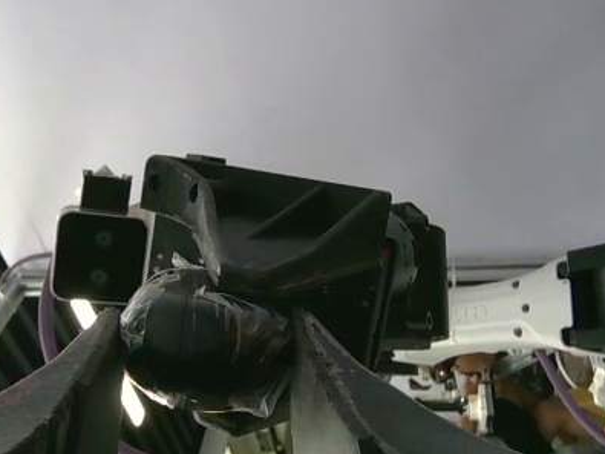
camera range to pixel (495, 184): 754mm.
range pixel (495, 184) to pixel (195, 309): 677mm.
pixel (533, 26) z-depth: 628mm.
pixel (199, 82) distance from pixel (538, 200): 431mm.
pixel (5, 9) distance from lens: 667mm.
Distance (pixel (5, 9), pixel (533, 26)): 579mm.
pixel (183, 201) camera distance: 220mm.
